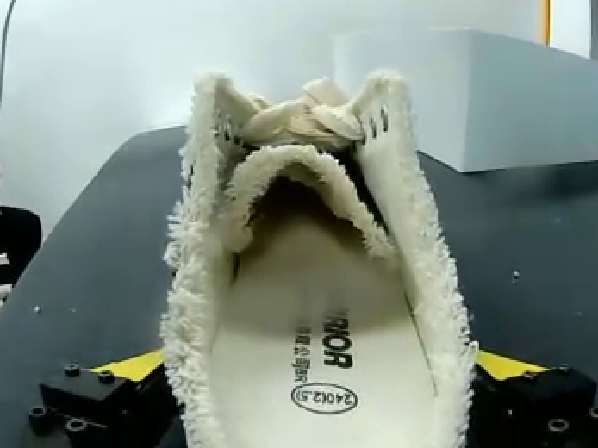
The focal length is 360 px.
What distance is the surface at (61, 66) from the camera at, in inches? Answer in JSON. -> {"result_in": 46.8}
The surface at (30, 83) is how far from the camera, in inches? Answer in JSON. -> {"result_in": 46.5}
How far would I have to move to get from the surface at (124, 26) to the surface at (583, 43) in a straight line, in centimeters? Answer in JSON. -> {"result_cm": 226.3}
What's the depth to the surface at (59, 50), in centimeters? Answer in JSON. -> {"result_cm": 115.4}
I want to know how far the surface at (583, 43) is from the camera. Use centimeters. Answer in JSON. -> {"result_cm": 134.5}
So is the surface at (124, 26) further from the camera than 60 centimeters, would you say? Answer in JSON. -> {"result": true}
